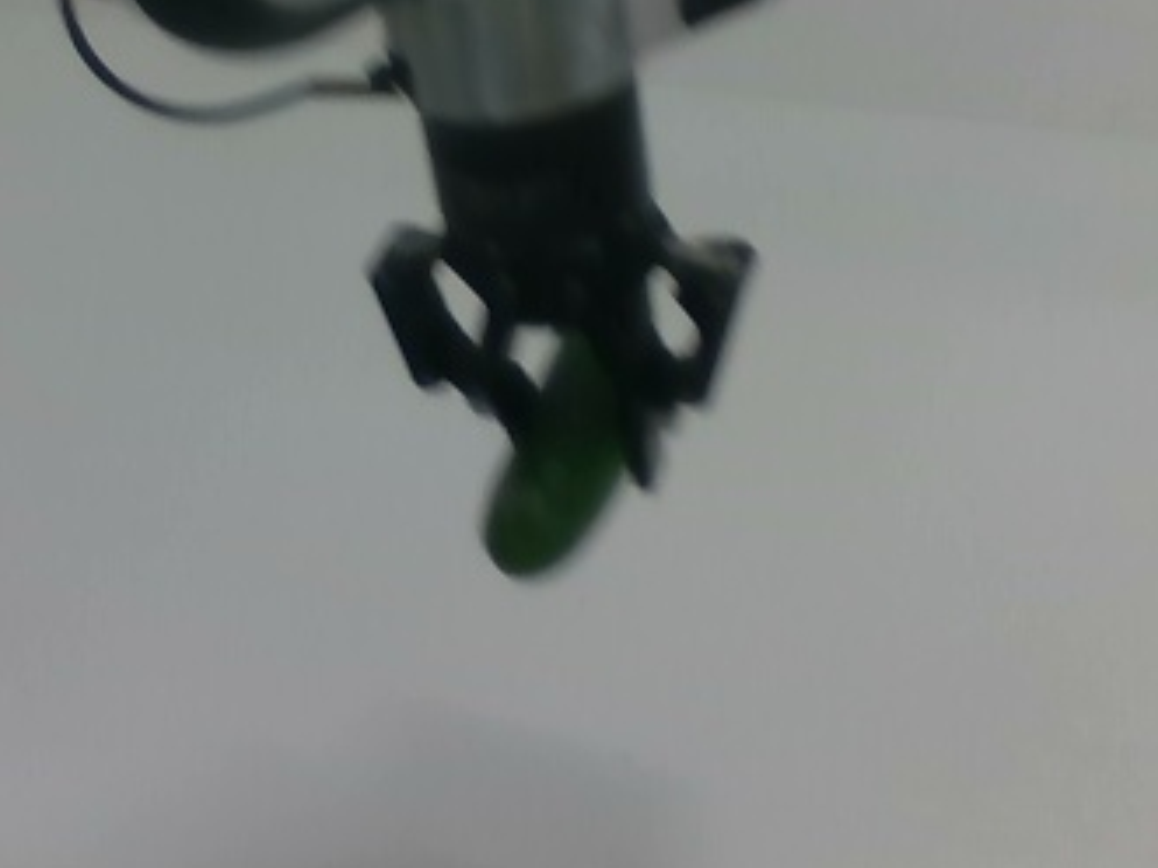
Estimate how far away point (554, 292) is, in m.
0.737
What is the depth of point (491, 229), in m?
0.700
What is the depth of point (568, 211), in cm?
69.1
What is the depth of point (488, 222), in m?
0.699
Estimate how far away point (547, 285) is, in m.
0.737
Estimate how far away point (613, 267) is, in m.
0.722
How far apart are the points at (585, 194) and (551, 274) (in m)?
0.053
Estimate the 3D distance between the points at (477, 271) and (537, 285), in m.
0.022
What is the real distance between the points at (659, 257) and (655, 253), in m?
0.002
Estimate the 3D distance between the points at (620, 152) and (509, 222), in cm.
4.3
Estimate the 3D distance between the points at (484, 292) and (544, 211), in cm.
6.8
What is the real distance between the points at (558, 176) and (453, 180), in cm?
3.6
